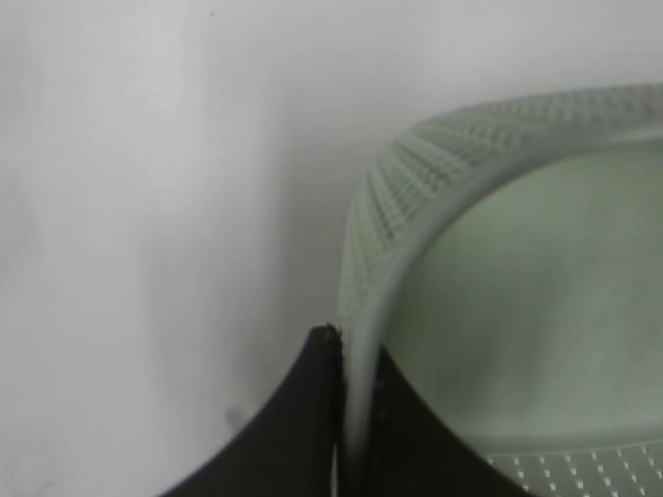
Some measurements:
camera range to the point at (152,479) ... 21.6 cm
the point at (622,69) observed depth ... 19.2 cm
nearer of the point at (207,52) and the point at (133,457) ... The point at (207,52)
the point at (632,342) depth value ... 19.1 cm
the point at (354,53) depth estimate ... 17.8 cm
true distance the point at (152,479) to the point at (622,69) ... 24.8 cm
